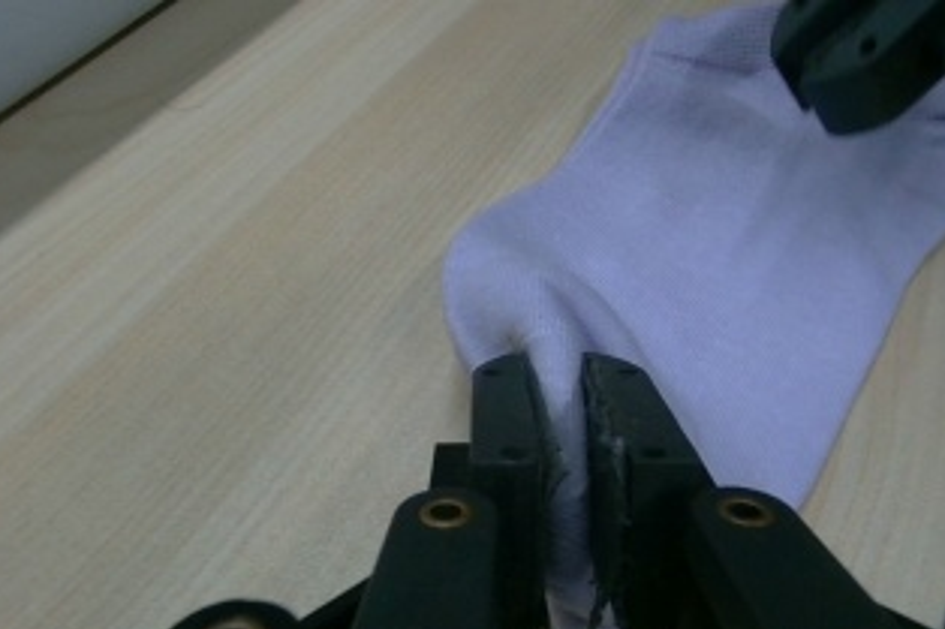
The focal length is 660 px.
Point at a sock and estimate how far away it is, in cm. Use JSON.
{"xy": [720, 236], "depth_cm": 15.3}
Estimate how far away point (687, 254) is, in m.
0.149
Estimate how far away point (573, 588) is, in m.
0.088
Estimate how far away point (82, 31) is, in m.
0.173
